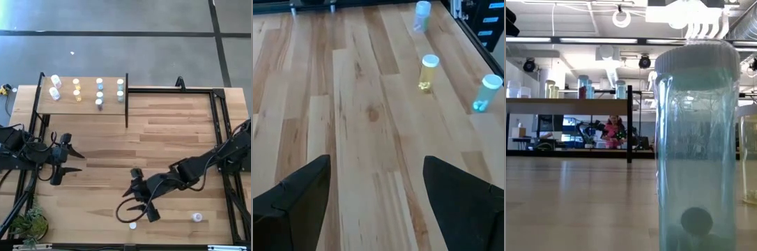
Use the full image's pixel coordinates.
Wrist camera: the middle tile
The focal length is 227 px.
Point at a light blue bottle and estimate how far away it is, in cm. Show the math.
Location: (488, 93)
Endpoints: (474, 110), (496, 75)
Size in pixels = √((496 − 474)² + (110 − 75)²) = 41 px
Actual size ≈ 6.6 cm
Distance = focal length × actual size / size in pixels = 227 × 6.6 / 41 = 36.5 cm
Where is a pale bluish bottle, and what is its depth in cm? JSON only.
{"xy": [422, 16], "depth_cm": 51.0}
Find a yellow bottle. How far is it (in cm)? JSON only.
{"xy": [428, 73], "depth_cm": 39.0}
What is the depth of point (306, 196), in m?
0.07
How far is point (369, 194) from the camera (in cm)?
30.0
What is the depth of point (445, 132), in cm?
35.9
